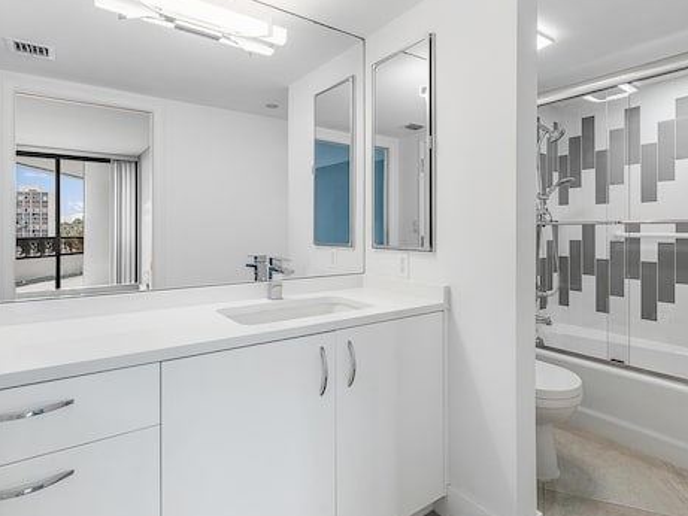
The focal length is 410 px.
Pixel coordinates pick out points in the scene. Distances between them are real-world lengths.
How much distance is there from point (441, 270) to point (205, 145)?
1138 mm

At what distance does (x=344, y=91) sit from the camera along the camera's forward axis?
2.13m

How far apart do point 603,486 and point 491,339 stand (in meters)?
1.05

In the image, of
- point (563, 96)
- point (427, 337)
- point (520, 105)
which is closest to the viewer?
point (520, 105)

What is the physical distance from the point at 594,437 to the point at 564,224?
156 centimetres

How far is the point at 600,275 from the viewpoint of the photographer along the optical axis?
3057mm

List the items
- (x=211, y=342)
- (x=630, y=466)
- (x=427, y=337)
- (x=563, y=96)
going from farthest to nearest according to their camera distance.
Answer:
(x=563, y=96) > (x=630, y=466) > (x=427, y=337) > (x=211, y=342)

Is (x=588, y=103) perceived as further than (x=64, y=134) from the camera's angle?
Yes

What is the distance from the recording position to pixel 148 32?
5.26 feet

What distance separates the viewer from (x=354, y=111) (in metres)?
2.15

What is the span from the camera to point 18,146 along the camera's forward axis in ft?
4.62

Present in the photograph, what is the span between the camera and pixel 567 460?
212cm

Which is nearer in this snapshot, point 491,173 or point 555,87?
point 491,173

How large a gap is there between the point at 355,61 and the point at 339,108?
0.27 m

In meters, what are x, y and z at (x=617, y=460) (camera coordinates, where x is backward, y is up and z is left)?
(-2.10, -1.06, -1.44)

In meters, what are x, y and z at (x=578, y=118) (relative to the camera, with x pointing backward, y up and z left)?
(-3.06, 1.12, -1.88)

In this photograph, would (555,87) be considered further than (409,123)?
Yes

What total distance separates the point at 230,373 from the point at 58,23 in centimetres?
137

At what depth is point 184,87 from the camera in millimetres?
1709

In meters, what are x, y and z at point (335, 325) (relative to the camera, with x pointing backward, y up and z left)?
(-1.43, -0.23, 0.02)

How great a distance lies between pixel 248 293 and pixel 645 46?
8.37 ft

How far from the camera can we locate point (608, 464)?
206cm

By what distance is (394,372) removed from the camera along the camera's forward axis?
157 centimetres
